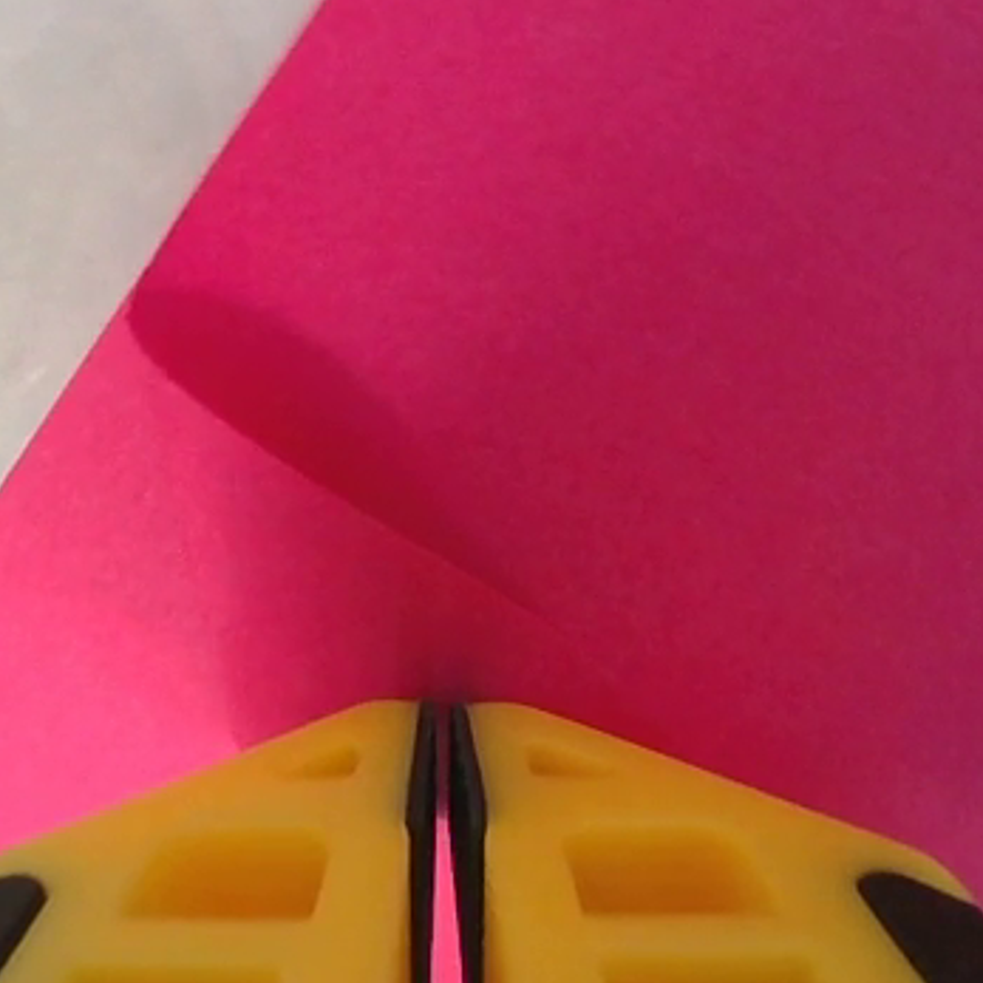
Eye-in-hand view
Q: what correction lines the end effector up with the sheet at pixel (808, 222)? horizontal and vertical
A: Right 2.3 cm, then up 4.7 cm
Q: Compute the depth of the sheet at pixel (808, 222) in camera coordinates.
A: ~7.2 cm
